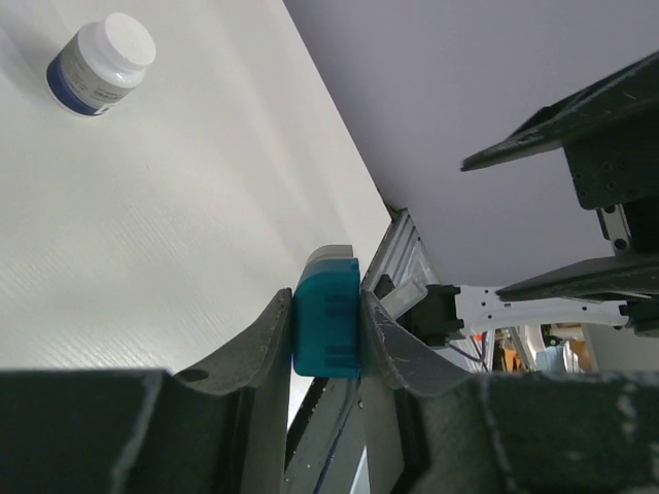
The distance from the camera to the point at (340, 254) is 16 centimeters.
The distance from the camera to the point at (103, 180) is 34 centimeters.
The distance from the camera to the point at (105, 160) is 34 centimeters.
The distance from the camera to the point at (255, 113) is 52 centimeters.
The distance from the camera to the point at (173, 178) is 40 centimeters.
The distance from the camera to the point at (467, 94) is 69 centimeters.
